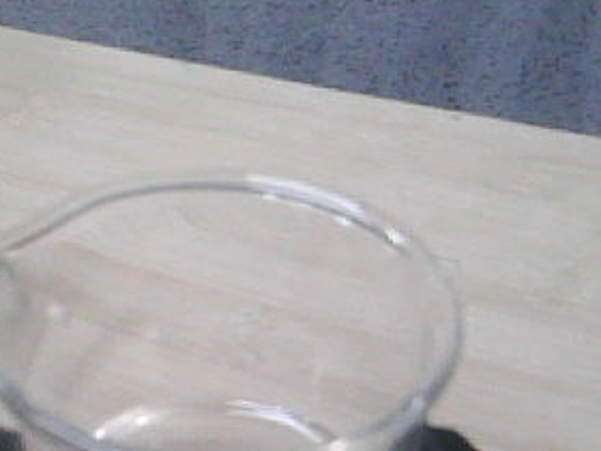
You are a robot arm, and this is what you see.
(1) Between the spot at (166, 46) and the spot at (48, 235), what's the distance? Give it in centimeters. No need to be exact.
Solution: 25 centimeters
(2) Between the spot at (490, 84) and the spot at (127, 136), what's the distance? Give it in centimeters. No need to be exact.
Solution: 13 centimeters
(3) Between the spot at (415, 230) and the spot at (471, 359), what's the distance? Give it in centimeters. No need to be exact.
Solution: 4 centimeters
(4) Between the spot at (48, 235) and the spot at (166, 46), which is at greater depth?
Solution: The spot at (166, 46)
(5) The spot at (415, 230) or the spot at (490, 84): which one is farther away from the camera?
Solution: The spot at (490, 84)
(6) I want to know how far the spot at (471, 359) is from the camera. Give it in centimeters. No need to be exact.
Solution: 19 centimeters
(7) If I'm looking through this camera, how far away is the spot at (303, 361)? Give it in centimeters. No need to be exact.
Solution: 12 centimeters
